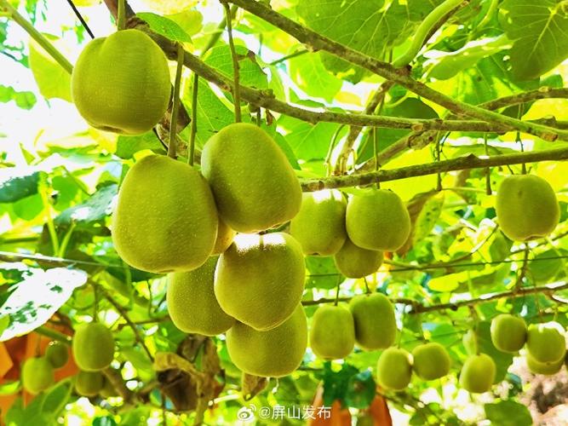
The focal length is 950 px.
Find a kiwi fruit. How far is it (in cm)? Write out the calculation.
Position in the image: (164, 216)
Opposite edges: (158, 155), (169, 271)
Size in pixels = √((169 - 158)² + (271 - 155)²) = 117 px
Real size ≈ 6.1 cm
Distance from the camera = focal length × real size / size in pixels = 950 × 6.1 / 117 = 49.5 cm
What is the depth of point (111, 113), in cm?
49.1
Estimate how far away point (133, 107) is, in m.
0.490
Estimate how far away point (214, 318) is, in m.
0.575
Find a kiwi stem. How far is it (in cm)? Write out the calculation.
Position in the image: (175, 103)
Opposite edges: (170, 157), (180, 44)
Size in pixels = √((180 - 170)² + (157 - 44)²) = 113 px
Real size ≈ 6.1 cm
Distance from the camera = focal length × real size / size in pixels = 950 × 6.1 / 113 = 51.3 cm
